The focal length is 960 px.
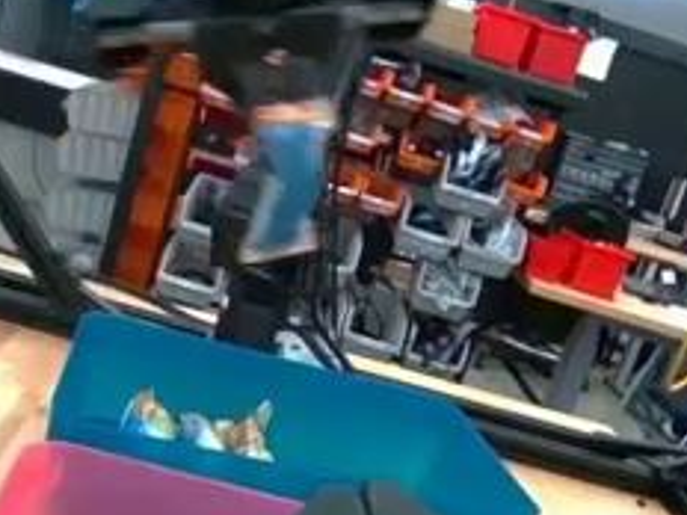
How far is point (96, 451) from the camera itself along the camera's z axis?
1.288ft

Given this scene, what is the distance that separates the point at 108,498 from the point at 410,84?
1863 millimetres

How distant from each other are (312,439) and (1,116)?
131.65 inches

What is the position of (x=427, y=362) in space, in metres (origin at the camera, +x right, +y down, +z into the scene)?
(0.194, 0.254, 2.286)

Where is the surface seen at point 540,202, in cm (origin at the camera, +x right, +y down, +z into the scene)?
(45.3, -12.2, 231.3)

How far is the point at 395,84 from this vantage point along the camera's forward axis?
2.17 meters

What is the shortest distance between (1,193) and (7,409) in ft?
0.69

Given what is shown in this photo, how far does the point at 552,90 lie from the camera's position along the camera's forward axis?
2171 mm

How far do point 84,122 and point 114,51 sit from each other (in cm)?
222.5

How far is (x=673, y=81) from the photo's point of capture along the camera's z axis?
374.8 centimetres

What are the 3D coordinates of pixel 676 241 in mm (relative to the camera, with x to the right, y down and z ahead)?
(1142, -47, 3438)

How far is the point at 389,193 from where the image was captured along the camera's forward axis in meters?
2.22

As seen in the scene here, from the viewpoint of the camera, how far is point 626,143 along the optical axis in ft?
12.30

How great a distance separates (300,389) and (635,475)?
320 millimetres

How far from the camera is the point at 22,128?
361.5 centimetres

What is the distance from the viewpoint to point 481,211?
2.18 m

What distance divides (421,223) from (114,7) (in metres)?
1.76

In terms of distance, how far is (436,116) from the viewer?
2.17m
